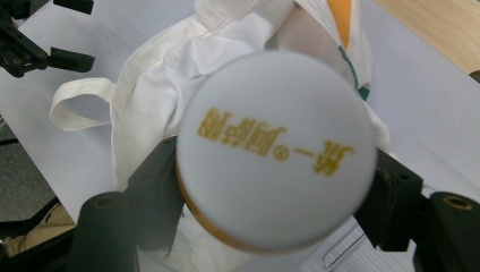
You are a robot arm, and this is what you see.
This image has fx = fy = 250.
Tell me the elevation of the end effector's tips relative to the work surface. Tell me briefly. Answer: The fingertips are 20.8cm off the work surface.
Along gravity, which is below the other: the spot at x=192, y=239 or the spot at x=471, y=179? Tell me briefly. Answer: The one that's lower is the spot at x=471, y=179.
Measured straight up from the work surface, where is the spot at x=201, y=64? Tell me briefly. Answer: Measured up from the work surface, the spot at x=201, y=64 is at 5.6cm.
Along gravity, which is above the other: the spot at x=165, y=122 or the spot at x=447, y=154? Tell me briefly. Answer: The one that's higher is the spot at x=165, y=122.
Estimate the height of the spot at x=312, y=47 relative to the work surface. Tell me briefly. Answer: Relative to the work surface, the height of the spot at x=312, y=47 is 7.4cm.
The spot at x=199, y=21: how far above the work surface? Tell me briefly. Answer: Measured up from the work surface, the spot at x=199, y=21 is at 4.9cm.
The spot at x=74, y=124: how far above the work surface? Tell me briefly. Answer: The spot at x=74, y=124 is 6.6cm above the work surface.
